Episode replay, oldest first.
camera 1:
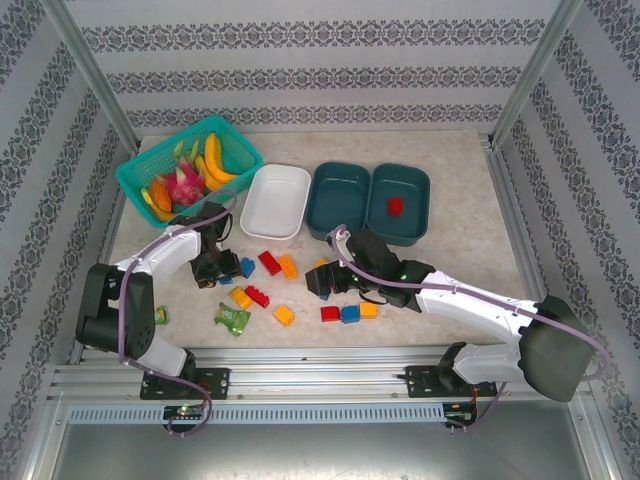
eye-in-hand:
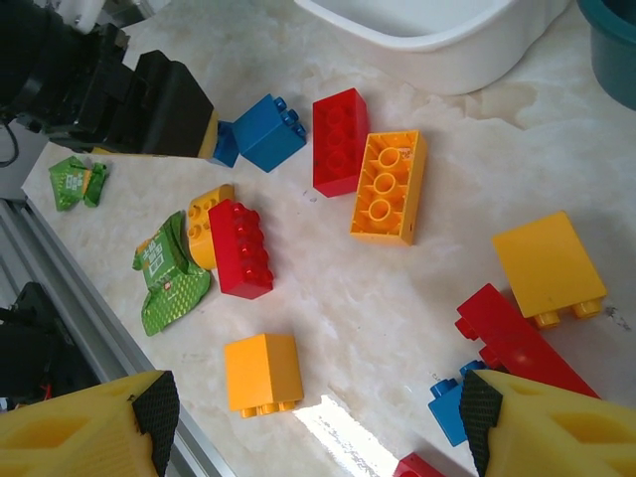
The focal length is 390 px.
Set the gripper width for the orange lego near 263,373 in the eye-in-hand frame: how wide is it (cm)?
About 4.4 cm
